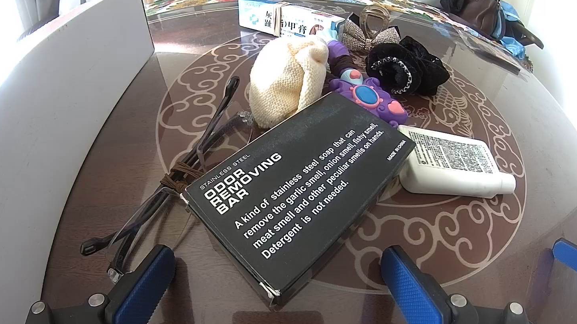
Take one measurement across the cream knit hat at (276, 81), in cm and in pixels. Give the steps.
Physical size ≈ 4.3 cm
Edges: (249, 80), (324, 83)
Size in pixels = √((324 - 249)² + (83 - 80)²) = 75 px
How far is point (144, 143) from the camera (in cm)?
16.1
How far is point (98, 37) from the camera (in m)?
0.144
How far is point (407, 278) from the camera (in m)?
0.082
